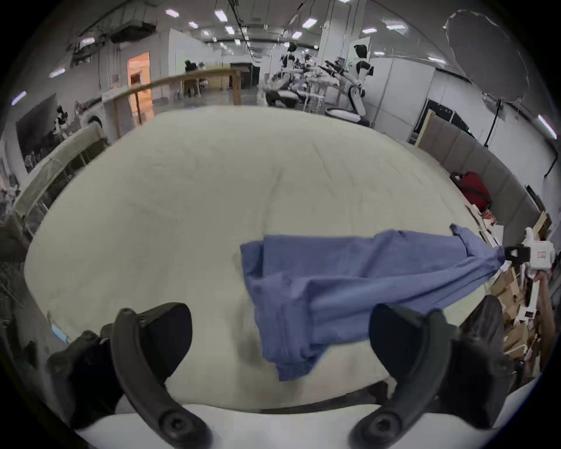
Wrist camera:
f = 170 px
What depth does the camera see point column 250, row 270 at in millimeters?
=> Roughly 168 millimeters.
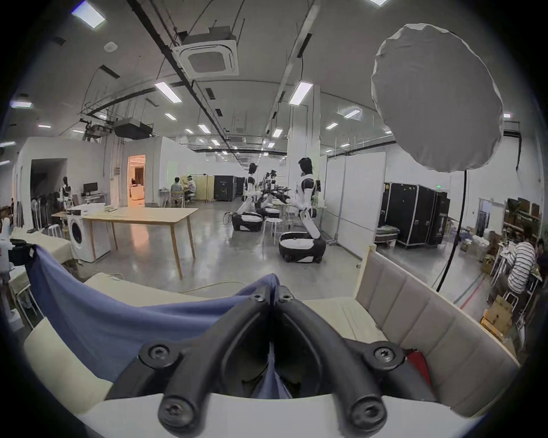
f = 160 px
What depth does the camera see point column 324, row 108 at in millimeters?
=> Roughly 5584 millimeters.
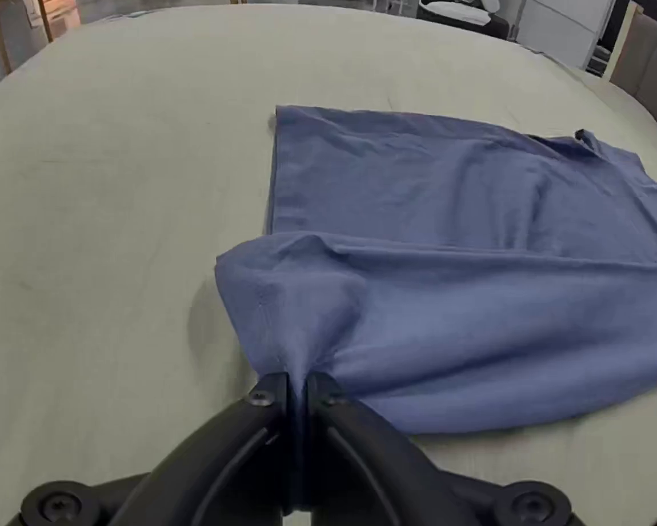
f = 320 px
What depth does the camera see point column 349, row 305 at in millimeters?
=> Roughly 161 millimeters.
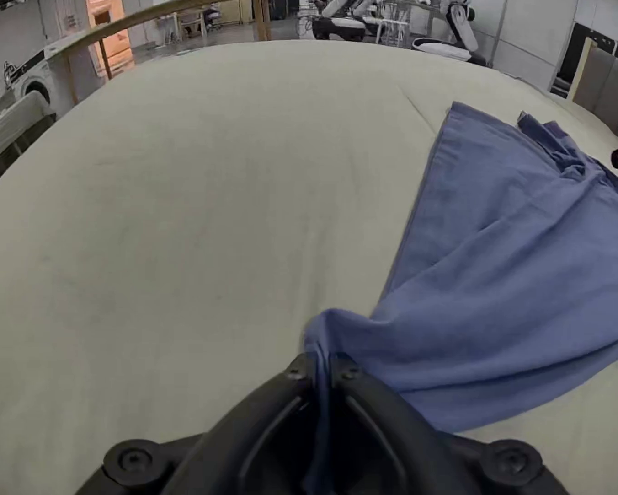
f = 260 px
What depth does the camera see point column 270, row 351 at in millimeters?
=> Roughly 117 millimeters.
